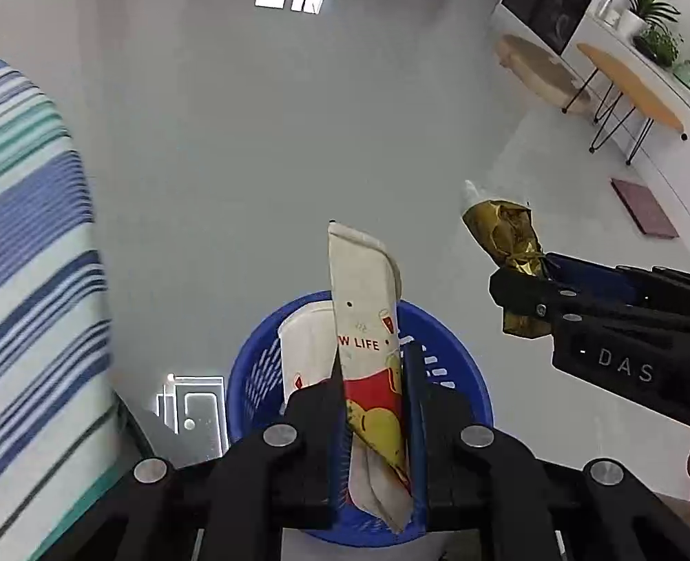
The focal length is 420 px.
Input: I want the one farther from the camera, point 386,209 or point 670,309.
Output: point 386,209
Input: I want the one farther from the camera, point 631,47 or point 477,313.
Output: point 631,47
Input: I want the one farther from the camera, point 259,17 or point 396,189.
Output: point 259,17
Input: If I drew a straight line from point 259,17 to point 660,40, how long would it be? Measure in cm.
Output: 175.0 cm
